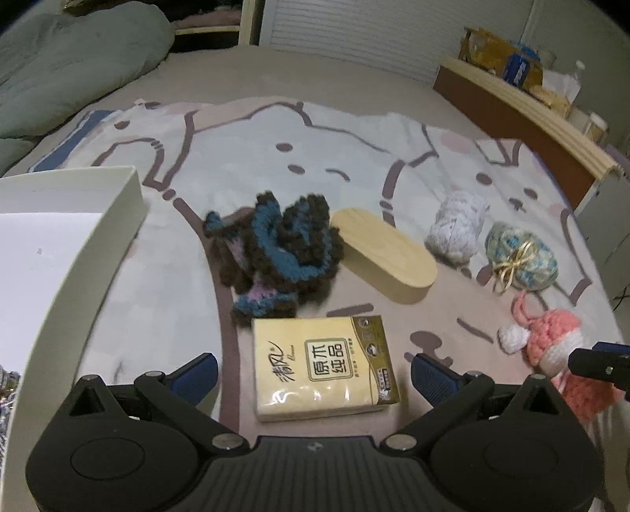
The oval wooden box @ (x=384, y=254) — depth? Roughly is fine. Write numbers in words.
twenty centimetres
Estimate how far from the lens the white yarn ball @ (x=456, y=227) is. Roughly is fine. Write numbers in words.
twenty-two centimetres
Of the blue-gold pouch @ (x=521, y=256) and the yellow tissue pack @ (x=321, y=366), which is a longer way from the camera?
the blue-gold pouch
